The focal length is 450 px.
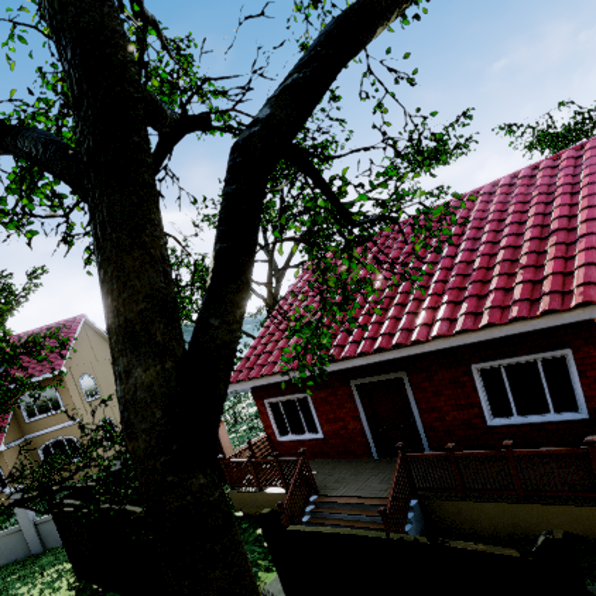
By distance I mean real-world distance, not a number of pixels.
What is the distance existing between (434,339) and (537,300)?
212cm

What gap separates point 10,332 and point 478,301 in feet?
26.3

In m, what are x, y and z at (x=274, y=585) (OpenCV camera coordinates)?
(-0.46, 5.88, 8.57)

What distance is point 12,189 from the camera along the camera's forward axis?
6.12 meters

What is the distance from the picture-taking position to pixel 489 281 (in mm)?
9566

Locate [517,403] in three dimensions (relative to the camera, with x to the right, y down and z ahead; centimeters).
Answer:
(462, 222, 888)

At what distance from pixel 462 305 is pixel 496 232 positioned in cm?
264

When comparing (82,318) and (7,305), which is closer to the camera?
(7,305)

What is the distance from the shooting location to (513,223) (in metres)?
10.6

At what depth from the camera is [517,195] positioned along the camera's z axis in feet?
37.6

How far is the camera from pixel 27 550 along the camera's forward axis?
16.0 m

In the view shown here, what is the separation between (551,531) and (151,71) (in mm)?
8059

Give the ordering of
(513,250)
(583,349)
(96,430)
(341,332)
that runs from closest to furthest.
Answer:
(96,430) < (583,349) < (513,250) < (341,332)

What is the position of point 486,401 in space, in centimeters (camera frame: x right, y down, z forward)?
(413, 229, 931)

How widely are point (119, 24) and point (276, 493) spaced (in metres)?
11.0

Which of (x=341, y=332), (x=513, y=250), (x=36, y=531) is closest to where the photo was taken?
(x=513, y=250)

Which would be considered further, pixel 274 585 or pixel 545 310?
pixel 274 585

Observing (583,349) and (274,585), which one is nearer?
(583,349)

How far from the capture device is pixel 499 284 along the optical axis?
9058 millimetres

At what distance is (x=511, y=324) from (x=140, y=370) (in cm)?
747

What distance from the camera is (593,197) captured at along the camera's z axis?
938 cm

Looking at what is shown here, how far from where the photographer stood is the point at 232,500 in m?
12.9

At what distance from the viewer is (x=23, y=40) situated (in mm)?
7291
